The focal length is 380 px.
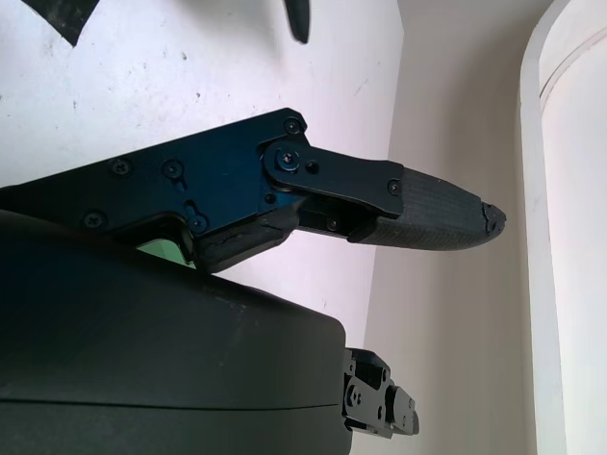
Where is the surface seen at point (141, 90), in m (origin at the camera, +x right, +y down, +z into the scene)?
(-0.098, -0.083, 0.231)

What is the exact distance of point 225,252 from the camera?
0.082 metres

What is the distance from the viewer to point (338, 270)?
1.836 ft

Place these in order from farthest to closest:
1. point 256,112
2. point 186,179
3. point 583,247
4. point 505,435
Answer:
point 583,247 > point 505,435 > point 256,112 > point 186,179

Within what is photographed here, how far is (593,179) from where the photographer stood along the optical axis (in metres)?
0.846

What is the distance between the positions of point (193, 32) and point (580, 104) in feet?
3.392

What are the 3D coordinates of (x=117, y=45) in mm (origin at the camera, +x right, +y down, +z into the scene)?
(-105, -103, 215)

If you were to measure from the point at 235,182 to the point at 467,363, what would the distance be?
2.647 feet

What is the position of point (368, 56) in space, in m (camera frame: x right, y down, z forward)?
(0.117, -0.305, 0.669)

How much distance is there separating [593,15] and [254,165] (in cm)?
118.3

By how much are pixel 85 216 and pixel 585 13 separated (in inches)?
46.90

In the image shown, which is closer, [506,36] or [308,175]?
[308,175]

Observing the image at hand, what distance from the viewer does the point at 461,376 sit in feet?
2.448

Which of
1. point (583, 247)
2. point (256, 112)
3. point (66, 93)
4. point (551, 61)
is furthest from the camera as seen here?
point (551, 61)

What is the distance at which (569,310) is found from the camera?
2.511 ft

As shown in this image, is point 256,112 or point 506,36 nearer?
point 256,112

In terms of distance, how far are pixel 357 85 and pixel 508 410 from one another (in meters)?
0.657

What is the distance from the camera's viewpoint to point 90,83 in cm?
20.1

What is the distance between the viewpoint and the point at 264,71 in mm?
356

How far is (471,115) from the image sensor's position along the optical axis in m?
1.028

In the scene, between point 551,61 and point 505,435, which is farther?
point 551,61

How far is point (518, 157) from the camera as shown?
77.6cm

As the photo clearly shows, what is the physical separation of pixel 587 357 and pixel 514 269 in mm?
210
